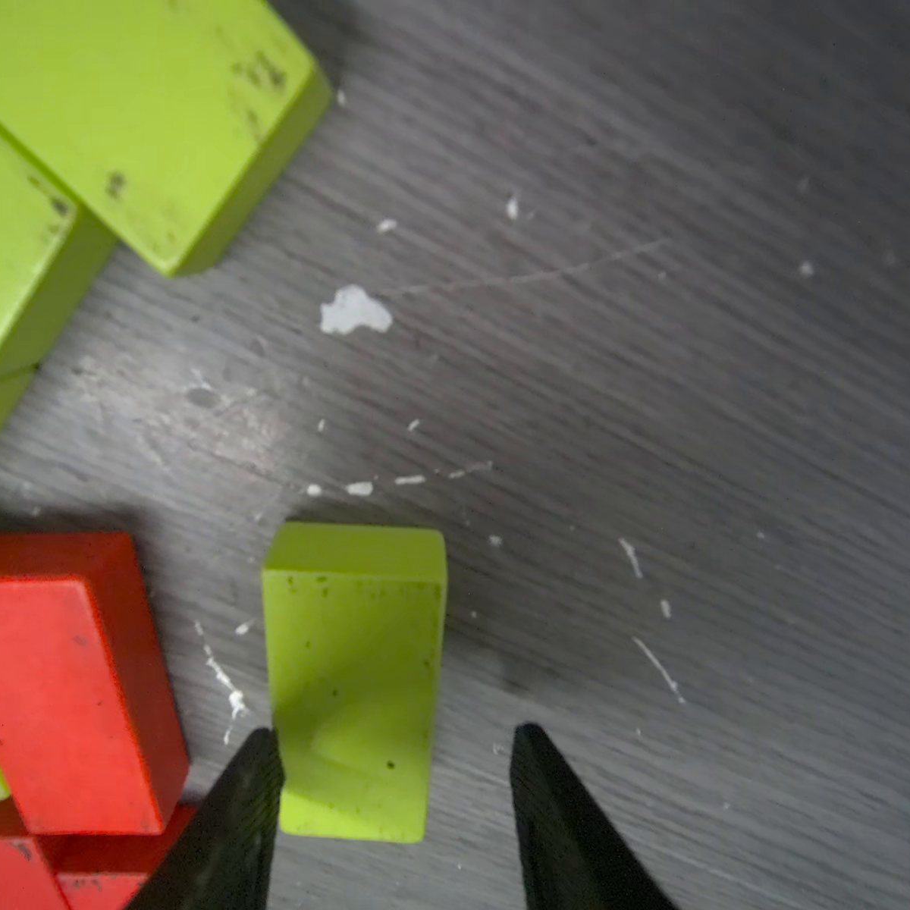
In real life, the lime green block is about 60 mm long.
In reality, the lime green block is 29 mm wide.
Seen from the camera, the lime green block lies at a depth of 86 mm.
